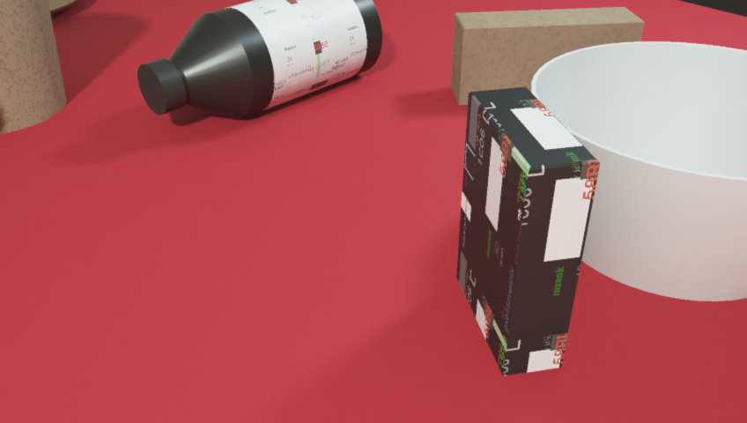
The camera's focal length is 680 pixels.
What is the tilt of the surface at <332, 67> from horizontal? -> 73°
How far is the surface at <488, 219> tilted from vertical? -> 0°
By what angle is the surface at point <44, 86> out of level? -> 85°
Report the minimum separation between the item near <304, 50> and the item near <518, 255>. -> 17.9 centimetres
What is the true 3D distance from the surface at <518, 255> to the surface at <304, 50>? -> 24.8 centimetres
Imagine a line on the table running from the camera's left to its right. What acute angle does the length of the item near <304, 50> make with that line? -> 45°
